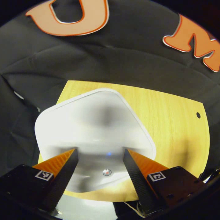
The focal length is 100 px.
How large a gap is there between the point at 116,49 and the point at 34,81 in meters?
0.500

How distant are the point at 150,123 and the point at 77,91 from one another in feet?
1.415

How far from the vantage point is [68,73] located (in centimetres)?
44.3

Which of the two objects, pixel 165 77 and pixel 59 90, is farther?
pixel 59 90

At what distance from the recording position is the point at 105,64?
38.4 centimetres

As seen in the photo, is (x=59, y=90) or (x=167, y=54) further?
(x=59, y=90)

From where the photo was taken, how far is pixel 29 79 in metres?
0.406

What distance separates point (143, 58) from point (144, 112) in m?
0.296

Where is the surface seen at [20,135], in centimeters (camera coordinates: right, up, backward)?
(-63.6, -21.2, -45.7)

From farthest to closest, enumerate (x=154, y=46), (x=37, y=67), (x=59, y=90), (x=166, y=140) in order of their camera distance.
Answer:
(x=59, y=90) → (x=166, y=140) → (x=37, y=67) → (x=154, y=46)

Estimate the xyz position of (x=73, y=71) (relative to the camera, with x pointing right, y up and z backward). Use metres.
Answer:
(-0.178, 0.223, -0.427)

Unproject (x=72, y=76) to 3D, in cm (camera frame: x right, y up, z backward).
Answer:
(-19.9, 20.6, -47.5)

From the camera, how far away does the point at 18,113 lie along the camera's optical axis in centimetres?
45.6

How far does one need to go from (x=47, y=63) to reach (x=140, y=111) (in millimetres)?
533

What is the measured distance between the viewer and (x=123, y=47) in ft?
0.952

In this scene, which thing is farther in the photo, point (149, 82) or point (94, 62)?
point (149, 82)

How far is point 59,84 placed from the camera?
1.772ft

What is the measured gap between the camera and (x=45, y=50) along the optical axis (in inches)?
10.37

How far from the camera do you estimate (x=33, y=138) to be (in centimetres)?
59.0

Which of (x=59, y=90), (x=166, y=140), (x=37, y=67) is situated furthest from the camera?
(x=59, y=90)

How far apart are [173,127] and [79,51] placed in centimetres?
63.0

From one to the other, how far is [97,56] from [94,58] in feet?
0.054

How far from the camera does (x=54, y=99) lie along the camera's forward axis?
2.132ft
